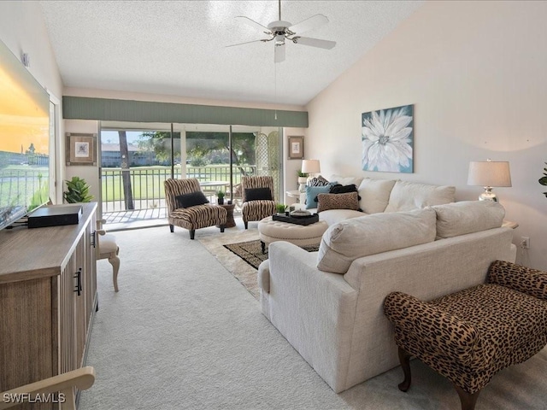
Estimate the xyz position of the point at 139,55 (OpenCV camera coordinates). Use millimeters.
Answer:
(-1934, -2157, 4797)

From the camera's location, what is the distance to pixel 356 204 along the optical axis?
203 inches

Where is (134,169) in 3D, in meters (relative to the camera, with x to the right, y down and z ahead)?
(-2.80, -0.72, 6.69)

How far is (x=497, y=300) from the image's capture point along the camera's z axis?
6.09 ft

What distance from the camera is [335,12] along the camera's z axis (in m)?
4.29

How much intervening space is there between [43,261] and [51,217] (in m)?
0.78

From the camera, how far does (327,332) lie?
1.76m

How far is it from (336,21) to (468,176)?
104 inches

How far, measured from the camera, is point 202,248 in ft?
15.2

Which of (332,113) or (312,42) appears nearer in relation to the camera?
(312,42)

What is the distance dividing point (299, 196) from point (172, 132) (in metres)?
2.84

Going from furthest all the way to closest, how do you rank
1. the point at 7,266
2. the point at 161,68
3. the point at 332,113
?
the point at 332,113 > the point at 161,68 > the point at 7,266

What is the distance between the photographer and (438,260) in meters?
1.90

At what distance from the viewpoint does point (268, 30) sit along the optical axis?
3348 mm

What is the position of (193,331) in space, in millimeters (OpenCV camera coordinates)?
(-582, 925, 2418)

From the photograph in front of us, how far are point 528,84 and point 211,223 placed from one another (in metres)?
4.43

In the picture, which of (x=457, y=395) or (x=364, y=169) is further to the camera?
(x=364, y=169)

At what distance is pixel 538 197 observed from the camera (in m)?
3.43

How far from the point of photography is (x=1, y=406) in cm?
89

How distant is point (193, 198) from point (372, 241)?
14.1 ft

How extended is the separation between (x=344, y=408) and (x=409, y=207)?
333 centimetres

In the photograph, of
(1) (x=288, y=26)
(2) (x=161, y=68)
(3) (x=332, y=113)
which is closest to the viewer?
(1) (x=288, y=26)

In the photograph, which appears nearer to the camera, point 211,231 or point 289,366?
point 289,366
